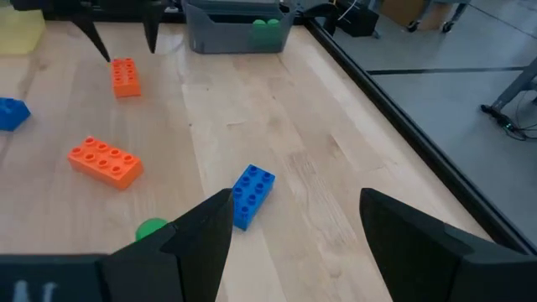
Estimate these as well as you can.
is the orange block at <96, 158> thinner than 0.7 inches across
Return a boolean. Answer: False
Determine the length of the orange block at <96, 158>. Report lengths in inches. Digits only. Answer: 3
